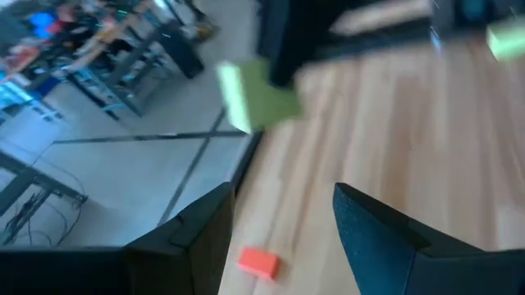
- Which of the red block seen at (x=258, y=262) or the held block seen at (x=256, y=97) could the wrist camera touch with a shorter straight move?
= the held block
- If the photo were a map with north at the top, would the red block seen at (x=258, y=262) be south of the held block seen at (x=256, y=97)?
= yes
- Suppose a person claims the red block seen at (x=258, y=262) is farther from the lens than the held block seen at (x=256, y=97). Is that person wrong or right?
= right
